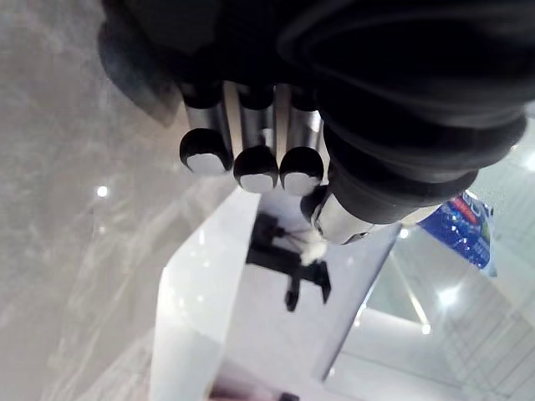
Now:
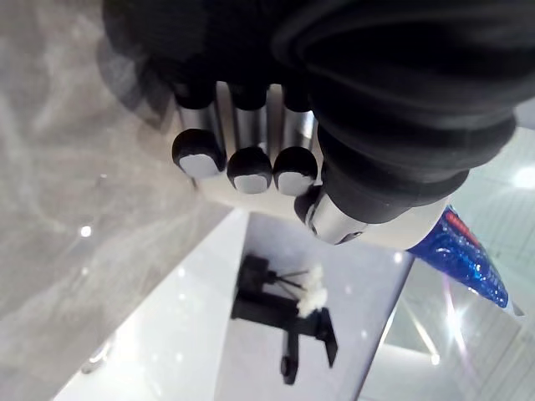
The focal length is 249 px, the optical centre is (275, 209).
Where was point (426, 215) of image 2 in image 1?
hidden
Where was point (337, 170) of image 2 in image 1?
on the gripper
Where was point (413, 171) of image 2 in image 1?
on the gripper
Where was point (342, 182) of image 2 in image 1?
on the gripper
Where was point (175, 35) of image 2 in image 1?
on the gripper
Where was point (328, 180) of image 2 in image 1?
on the gripper
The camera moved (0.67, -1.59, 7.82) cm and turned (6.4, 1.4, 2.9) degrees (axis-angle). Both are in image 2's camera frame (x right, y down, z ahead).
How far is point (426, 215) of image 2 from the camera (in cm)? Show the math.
Same point in image 1: hidden, so can't triangulate
Estimated depth ≈ 12.4 cm
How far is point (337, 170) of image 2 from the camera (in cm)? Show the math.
Same point in image 1: it moves with the camera, so can't triangulate
Estimated depth ≈ 7.1 cm
